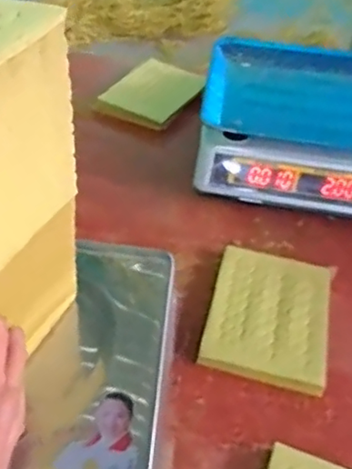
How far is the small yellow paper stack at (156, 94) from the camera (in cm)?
89.3
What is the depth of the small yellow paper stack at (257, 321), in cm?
59.3
